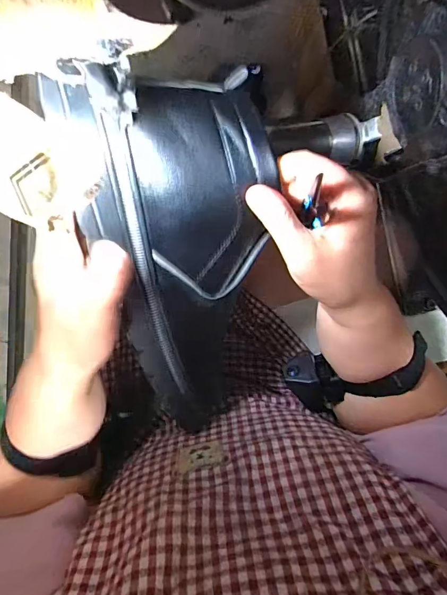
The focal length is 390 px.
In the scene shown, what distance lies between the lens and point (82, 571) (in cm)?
24.9

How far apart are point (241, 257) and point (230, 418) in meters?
0.178

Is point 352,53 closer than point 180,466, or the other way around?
point 180,466

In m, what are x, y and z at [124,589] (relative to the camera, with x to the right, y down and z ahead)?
(-0.057, 0.168, 0.222)

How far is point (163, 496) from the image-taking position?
281 mm

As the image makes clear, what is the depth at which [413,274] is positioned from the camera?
1.490 feet

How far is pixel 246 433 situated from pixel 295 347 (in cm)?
20.4

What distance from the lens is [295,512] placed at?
26.2 centimetres

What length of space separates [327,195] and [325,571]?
0.722ft

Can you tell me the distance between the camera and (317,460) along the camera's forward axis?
29.3cm

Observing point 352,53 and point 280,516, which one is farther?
point 352,53

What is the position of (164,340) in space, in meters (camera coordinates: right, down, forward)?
(-0.042, 0.031, 0.279)

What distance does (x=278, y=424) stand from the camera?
347mm

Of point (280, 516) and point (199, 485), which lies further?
point (199, 485)

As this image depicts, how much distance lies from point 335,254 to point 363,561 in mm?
180

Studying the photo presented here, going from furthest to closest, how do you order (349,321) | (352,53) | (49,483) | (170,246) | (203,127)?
(352,53) > (49,483) > (349,321) > (170,246) > (203,127)

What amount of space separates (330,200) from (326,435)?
0.641ft

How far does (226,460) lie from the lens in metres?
0.310

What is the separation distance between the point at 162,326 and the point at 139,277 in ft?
0.134

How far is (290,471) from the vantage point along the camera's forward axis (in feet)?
0.955

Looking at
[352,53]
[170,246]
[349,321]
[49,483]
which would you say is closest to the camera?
[170,246]

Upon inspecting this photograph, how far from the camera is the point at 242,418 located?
0.372 m

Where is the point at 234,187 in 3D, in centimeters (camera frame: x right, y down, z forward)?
(0.7, -6.7, 23.3)
